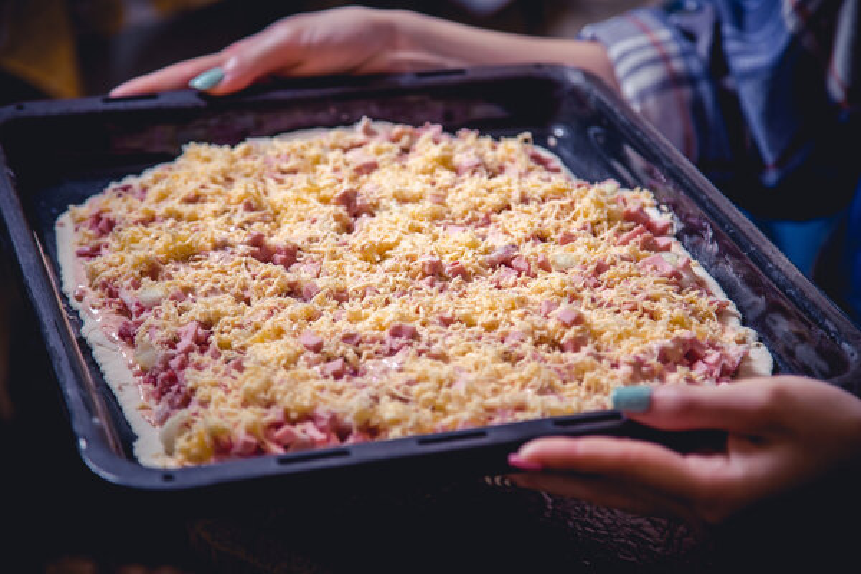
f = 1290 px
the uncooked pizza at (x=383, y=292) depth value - 62.9 cm
